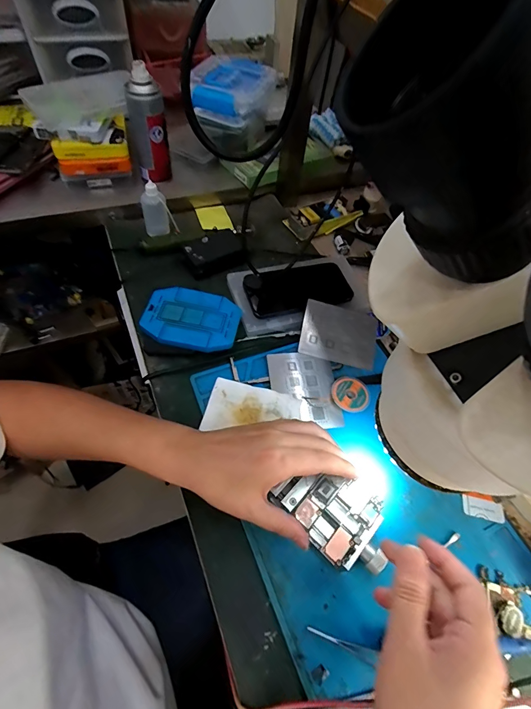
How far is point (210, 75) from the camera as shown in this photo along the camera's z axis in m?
0.56

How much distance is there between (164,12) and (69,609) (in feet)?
2.85

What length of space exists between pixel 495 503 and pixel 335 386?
0.659ft

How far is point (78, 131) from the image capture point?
0.49m

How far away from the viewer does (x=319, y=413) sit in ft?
1.32

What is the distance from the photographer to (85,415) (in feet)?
1.07

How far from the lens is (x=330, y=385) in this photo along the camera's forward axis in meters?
0.42

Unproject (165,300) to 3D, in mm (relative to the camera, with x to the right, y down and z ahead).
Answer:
(-129, -70, 451)

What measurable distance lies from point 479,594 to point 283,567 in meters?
0.16

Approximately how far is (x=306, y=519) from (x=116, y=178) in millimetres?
568

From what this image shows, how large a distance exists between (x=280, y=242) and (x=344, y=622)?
0.50 metres

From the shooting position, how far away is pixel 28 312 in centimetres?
71.6

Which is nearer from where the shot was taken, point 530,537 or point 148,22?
point 530,537

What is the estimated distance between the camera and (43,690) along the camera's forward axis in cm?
24.0

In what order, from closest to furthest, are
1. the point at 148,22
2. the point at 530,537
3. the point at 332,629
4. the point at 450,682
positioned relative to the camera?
the point at 450,682 < the point at 332,629 < the point at 530,537 < the point at 148,22

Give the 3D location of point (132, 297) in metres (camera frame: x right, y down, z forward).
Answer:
(-0.190, -0.081, 0.497)

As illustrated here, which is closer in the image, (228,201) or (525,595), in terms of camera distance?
(525,595)

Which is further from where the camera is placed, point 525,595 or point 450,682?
point 525,595

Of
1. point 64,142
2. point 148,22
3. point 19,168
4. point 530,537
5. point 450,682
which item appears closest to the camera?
point 450,682

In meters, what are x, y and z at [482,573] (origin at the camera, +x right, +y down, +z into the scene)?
(0.203, 0.205, 0.326)

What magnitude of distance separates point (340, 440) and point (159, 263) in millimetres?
354

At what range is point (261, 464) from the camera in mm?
279

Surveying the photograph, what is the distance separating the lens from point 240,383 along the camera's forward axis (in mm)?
409
